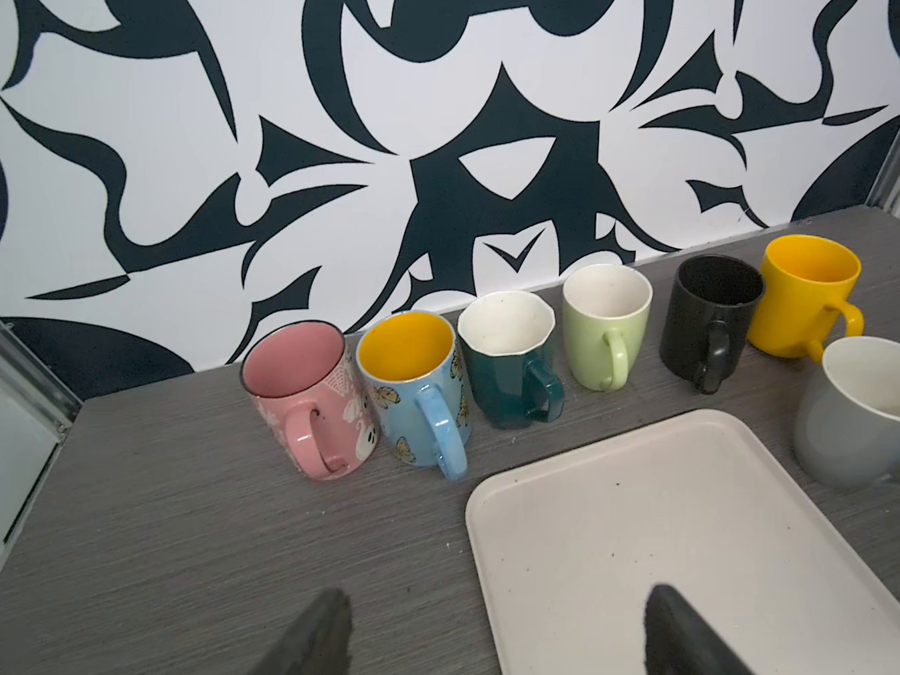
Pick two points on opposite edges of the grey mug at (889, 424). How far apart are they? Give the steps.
Physical size ~ 10.3 cm
Opposite edges: (889, 480), (890, 341)
Apparent size = sqrt((890 - 889)**2 + (480 - 341)**2) = 139 px
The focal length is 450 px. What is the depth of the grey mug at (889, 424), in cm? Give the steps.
Depth = focal length * physical size / apparent size = 450 * 10.3 / 139 = 33.3 cm
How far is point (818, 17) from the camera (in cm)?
53.1
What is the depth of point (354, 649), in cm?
32.9
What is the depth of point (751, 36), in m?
0.525
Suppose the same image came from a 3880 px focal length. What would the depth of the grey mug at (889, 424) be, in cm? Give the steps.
Depth = focal length * physical size / apparent size = 3880 * 10.3 / 139 = 287.5 cm
